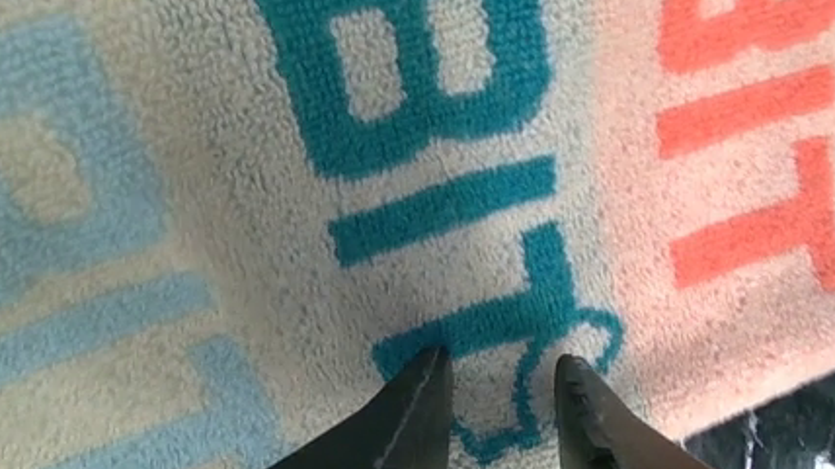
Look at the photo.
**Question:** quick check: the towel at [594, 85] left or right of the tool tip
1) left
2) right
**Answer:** 2

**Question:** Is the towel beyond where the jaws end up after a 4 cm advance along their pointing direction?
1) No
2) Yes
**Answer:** 1

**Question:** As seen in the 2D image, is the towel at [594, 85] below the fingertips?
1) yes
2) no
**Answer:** 2

